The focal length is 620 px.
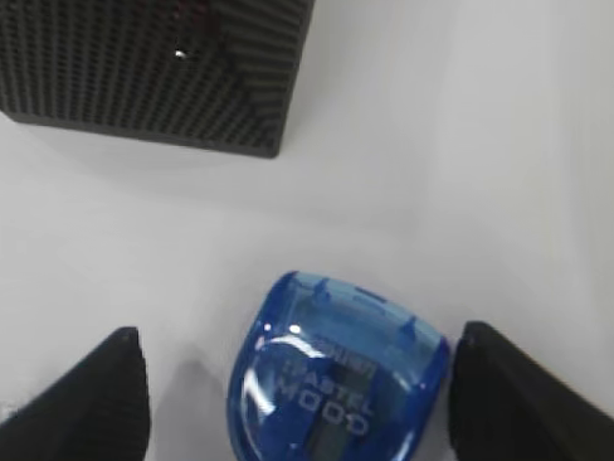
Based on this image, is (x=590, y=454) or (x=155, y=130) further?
(x=155, y=130)

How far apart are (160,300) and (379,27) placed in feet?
0.277

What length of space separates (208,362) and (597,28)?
0.117 meters

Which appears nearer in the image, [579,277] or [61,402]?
[61,402]

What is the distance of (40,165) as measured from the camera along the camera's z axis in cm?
15.4

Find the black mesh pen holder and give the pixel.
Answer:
(137, 23)

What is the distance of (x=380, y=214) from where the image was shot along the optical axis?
0.138 m

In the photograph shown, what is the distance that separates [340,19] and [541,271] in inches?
3.05

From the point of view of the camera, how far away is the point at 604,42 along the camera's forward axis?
14.2 cm

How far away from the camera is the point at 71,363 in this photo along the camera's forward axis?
0.138 metres

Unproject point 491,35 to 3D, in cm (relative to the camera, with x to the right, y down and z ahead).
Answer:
(4.4, -4.6, 14.7)

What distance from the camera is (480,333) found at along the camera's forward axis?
4.44 inches

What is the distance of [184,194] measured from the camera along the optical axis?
14.6 cm

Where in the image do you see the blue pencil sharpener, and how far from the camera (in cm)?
(337, 407), 11.2 cm

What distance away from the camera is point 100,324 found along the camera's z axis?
0.140 m

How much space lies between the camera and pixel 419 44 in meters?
0.149

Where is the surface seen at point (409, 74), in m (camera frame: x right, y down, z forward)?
(0.025, -0.037, 0.147)

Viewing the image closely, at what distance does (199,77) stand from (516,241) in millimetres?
74

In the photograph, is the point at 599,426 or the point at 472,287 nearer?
the point at 599,426
